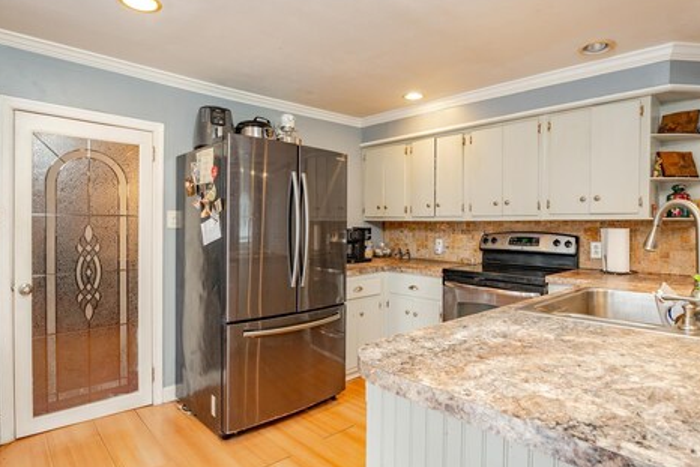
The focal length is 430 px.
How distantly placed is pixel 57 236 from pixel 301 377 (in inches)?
67.5

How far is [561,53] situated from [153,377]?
3.36m

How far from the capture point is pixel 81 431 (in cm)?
259

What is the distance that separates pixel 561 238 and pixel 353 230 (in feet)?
5.80

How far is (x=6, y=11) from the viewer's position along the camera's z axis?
6.88 ft

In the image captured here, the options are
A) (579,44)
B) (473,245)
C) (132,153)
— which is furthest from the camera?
(473,245)

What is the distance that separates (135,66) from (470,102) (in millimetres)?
2421

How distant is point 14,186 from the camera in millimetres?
2425

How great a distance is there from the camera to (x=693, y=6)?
6.42 feet

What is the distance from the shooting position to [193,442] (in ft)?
8.19

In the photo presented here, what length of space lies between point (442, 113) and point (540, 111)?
836 millimetres

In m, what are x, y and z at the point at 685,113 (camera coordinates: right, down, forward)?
(2.07, -0.74, 2.59)

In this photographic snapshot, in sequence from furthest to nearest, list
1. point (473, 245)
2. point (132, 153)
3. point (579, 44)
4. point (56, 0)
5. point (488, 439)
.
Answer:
point (473, 245), point (132, 153), point (579, 44), point (56, 0), point (488, 439)

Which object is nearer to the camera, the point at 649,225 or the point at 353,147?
the point at 649,225

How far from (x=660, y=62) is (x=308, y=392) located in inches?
116

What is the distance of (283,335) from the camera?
2.70m

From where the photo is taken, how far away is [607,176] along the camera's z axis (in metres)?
2.67

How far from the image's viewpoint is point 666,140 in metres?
2.70

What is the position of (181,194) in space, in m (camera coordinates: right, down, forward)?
(-1.17, -0.27, 2.97)

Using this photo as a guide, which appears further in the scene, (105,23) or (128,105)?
(128,105)

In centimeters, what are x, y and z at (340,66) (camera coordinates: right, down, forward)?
(-6, -110, 279)

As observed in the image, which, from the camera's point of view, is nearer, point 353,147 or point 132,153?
point 132,153

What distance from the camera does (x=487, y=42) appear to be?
2.40 m
